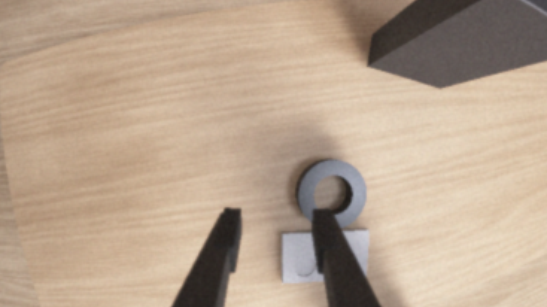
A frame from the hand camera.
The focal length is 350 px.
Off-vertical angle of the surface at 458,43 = 0 deg
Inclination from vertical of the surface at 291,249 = 89 deg
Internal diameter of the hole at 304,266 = 1.9 cm
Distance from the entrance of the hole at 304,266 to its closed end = 0.3 cm
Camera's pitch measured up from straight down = 6 deg
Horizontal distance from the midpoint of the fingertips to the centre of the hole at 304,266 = 8.2 cm
